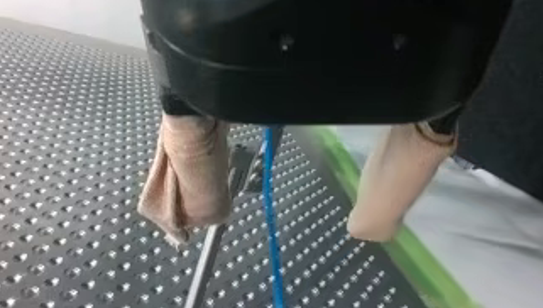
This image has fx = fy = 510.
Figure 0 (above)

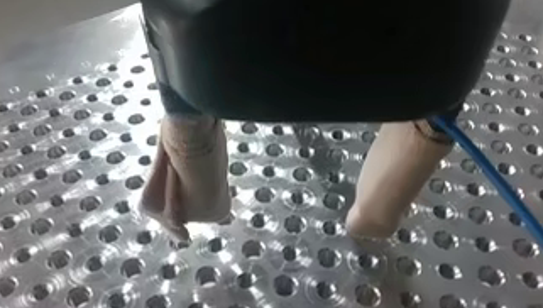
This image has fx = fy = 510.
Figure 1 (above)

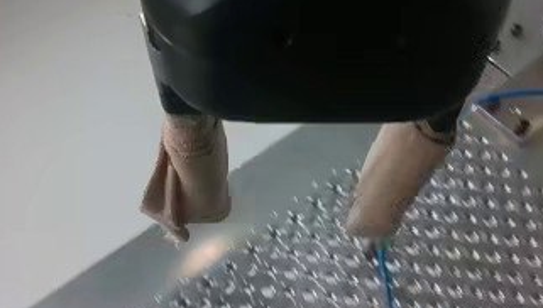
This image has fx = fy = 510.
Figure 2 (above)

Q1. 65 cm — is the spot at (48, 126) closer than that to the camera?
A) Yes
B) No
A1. A

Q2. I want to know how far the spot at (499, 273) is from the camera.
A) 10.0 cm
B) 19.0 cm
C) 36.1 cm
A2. C

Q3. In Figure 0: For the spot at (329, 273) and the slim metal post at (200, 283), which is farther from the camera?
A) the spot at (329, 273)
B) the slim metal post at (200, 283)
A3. A

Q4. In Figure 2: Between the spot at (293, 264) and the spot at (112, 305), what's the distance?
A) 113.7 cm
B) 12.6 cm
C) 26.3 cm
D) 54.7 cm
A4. B

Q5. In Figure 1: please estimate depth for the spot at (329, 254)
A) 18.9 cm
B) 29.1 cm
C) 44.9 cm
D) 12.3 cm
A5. A

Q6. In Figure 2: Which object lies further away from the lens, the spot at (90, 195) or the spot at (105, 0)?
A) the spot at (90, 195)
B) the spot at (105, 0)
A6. B

